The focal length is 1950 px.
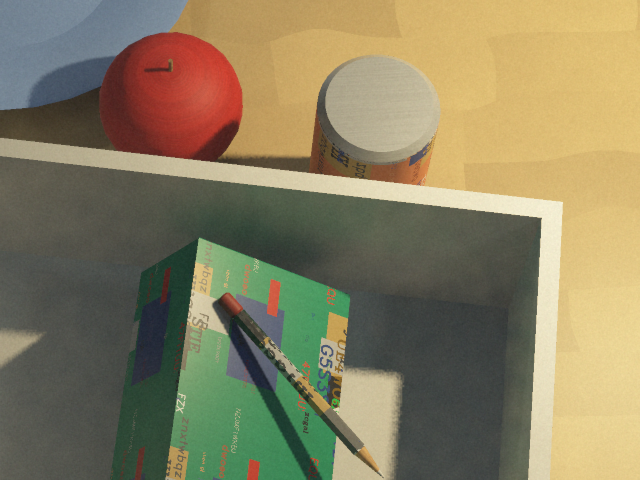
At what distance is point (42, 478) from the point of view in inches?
41.59

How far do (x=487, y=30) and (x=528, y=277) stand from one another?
0.22 metres

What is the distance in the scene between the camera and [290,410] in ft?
3.31

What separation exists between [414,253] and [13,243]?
22.9 cm

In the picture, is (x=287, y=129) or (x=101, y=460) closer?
(x=101, y=460)

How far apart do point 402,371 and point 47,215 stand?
0.22m

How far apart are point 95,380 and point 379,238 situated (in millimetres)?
178

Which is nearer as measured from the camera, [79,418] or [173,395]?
[173,395]

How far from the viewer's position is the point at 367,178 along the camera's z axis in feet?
3.41

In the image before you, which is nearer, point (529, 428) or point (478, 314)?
point (529, 428)

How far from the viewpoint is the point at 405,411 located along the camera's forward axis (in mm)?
1086

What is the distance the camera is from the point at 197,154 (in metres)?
1.10

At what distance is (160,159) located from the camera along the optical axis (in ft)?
3.33

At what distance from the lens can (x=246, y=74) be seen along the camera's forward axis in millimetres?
1178

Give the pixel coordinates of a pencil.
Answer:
(297,380)

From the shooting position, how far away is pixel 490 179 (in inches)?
45.53

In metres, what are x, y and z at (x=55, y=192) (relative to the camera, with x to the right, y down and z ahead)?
(-0.141, -0.025, 1.041)

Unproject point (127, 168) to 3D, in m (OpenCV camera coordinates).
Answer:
(-0.100, -0.037, 1.010)
